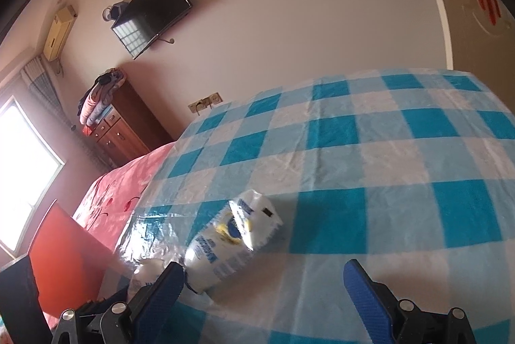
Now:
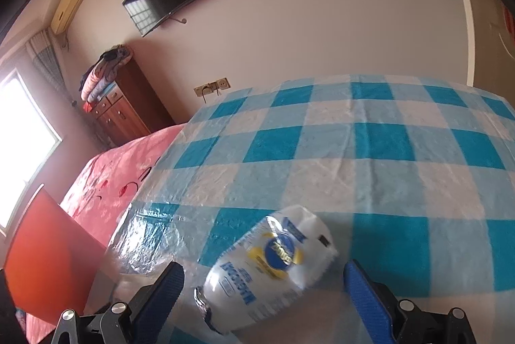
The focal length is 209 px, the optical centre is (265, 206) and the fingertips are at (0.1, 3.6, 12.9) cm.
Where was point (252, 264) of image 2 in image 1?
[217, 236]
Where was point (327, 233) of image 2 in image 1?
[270, 207]
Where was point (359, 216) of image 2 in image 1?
[303, 194]
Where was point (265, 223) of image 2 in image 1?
[228, 206]
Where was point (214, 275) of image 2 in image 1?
[190, 246]
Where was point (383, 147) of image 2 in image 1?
[331, 136]
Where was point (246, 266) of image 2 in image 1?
[212, 237]
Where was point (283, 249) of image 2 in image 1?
[238, 222]
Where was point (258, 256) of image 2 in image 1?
[223, 230]
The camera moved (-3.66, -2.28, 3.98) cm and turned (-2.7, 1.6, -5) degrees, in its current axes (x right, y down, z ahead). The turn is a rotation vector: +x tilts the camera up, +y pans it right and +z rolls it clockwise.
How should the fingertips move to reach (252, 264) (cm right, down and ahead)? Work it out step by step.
Match in image 1: (217, 236)
Lens distortion: small
Corrected for the turn = (217, 236) rotated by (2.7, -1.6, 5) degrees = (209, 222)
Disparity in x = 209 - 252 = -43 px
Pixels from centre = 209 - 265 = -56 px
Depth = (focal length * move right - pixels from centre * move ahead) / disparity = (209 * (-3.66) - (-56) * 3.98) / (-43) = (-764.94 - (-222.88)) / (-43) = -542.06 / (-43) = 12.6 cm
Right of the camera ~ -0.9 cm
Down from the camera ~ 3.6 cm
Offset = (right, down, depth) - fingertips = (-0.9, 3.6, 12.6) - (0.1, 3.6, 12.9) = (-1.0, 0.0, -0.3) cm
Between the fingers? yes
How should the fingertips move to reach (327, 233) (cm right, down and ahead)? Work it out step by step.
Match in image 1: (270, 207)
Lens distortion: small
Corrected for the turn = (270, 207) rotated by (2.7, -1.6, 5) degrees = (264, 197)
Disparity in x = 264 - 327 = -63 px
Pixels from centre = 264 - 265 = -1 px
Depth = (focal length * move right - pixels from centre * move ahead) / disparity = (209 * (-3.66) - (-1) * 3.98) / (-63) = (-764.94 - (-3.98)) / (-63) = -760.96 / (-63) = 12.1 cm
Right of the camera = (x - centre x) * depth / focal length = (327 - 265) * 12.1 / 209 = 3.6 cm
Down from the camera = (y - centre y) * depth / focal length = (233 - 206) * 12.1 / 209 = 1.6 cm
Offset = (right, down, depth) - fingertips = (3.6, 1.6, 12.1) - (0.1, 3.6, 12.9) = (3.5, -2.0, -0.8) cm
Between the fingers? no
